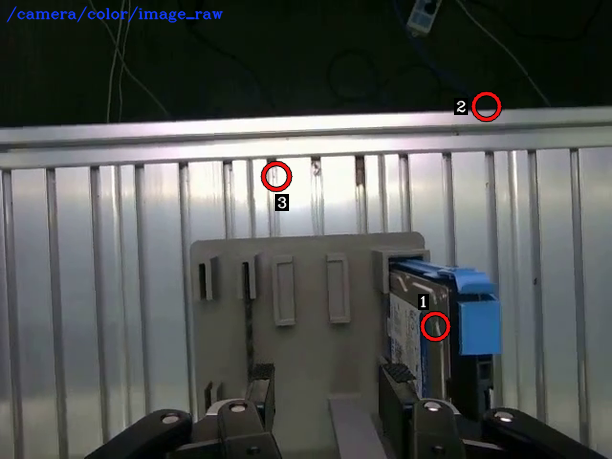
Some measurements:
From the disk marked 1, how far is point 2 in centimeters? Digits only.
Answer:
116.1
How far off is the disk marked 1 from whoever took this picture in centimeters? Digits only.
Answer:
20.5
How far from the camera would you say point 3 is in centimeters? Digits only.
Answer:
34.5
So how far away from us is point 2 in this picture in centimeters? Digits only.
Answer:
115.9
